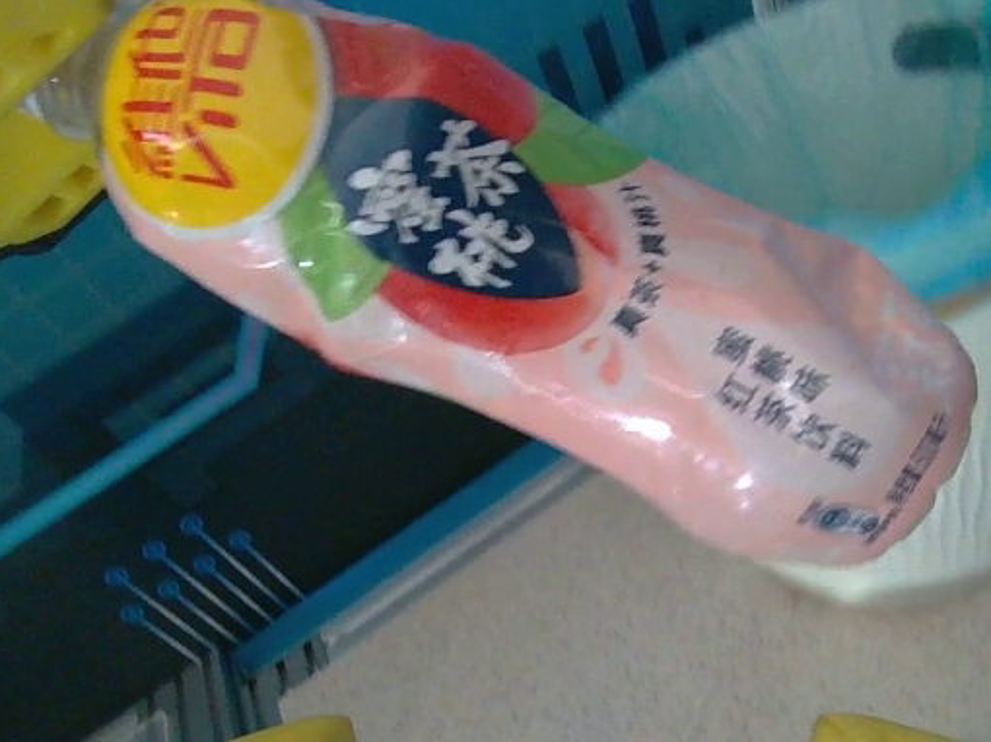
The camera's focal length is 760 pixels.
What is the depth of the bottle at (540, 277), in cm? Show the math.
Physical size ~ 18.0 cm
Edges: (98, 47), (941, 486)
Size in pixels = sqrt((941 - 98)**2 + (486 - 47)**2) = 950 px
Depth = focal length * physical size / size in pixels = 760 * 18.0 / 950 = 14.4 cm
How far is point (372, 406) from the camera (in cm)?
66.2
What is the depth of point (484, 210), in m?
0.130
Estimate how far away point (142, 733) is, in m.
0.676
